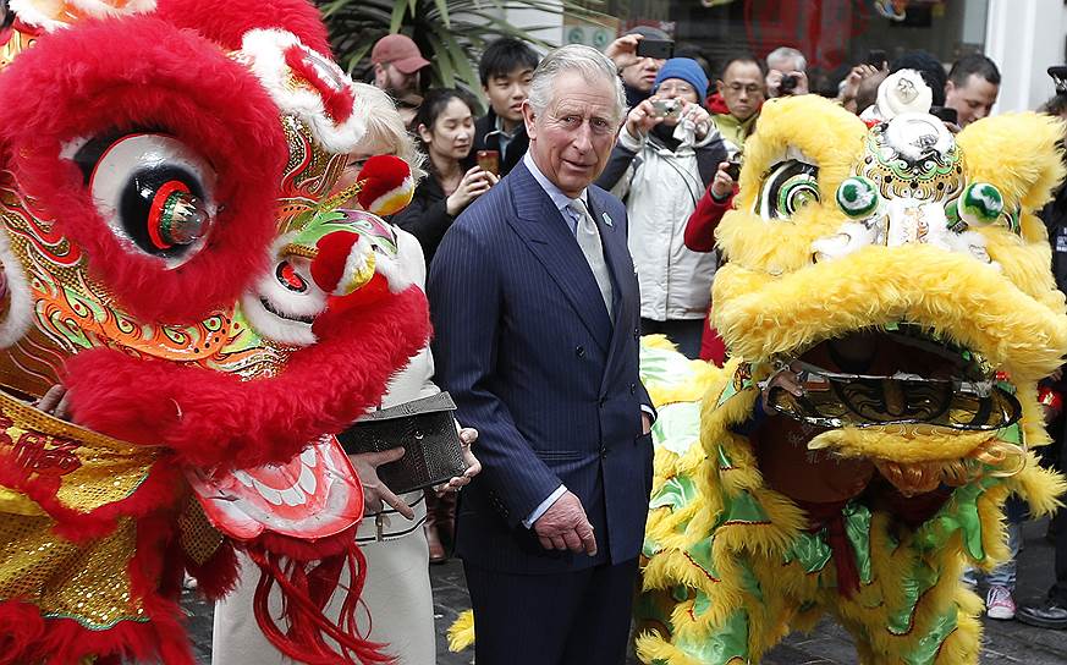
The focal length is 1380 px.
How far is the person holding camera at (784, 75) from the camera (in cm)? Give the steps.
Opposite edges: (786, 46), (786, 95)
Actual span ≈ 25.9 cm
Span in the image = 95 - 46 = 49 px
Depth = focal length * actual span / span in the image = 1380 * 25.9 / 49 = 729.4 cm
